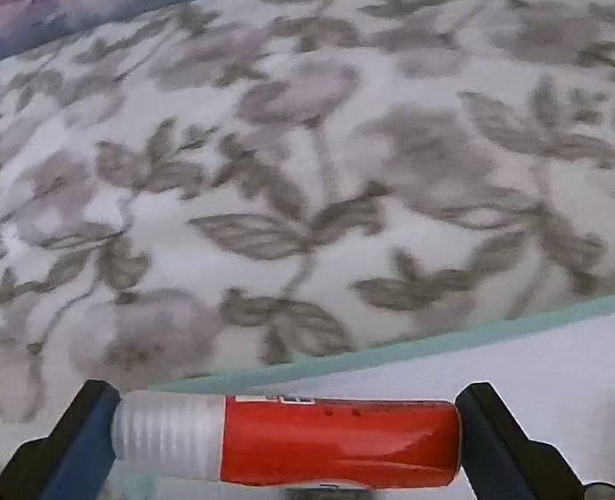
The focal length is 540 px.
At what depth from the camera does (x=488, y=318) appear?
0.22 metres

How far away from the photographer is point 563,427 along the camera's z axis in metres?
0.19

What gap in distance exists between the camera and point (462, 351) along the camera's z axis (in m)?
0.20

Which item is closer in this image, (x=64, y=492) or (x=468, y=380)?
(x=64, y=492)

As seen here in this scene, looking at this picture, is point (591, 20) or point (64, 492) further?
point (591, 20)

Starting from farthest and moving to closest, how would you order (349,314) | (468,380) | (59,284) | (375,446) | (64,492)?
(59,284), (349,314), (468,380), (375,446), (64,492)

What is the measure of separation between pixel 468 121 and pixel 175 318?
177 millimetres

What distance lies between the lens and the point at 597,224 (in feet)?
0.75

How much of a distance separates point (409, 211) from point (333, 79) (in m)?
0.10

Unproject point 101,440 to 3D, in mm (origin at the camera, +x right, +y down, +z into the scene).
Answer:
(-40, 38, 95)

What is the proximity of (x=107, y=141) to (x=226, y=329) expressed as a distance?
0.15 meters

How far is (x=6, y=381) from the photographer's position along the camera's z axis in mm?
246

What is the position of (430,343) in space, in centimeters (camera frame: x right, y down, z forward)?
(4.5, 3.4, 19.0)

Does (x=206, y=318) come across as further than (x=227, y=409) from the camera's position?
Yes

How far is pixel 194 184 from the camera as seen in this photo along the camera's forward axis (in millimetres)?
279

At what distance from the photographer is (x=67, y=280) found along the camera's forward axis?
26.6 centimetres

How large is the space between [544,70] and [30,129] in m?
0.33

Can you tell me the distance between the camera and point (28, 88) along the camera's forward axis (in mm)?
357

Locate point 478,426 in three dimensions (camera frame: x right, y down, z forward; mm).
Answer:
(32, 33, 94)

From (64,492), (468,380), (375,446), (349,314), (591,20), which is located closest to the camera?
(64,492)

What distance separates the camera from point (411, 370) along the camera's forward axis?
0.20 meters

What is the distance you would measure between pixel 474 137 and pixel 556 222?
2.41 inches

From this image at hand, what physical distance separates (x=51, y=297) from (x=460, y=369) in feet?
0.68
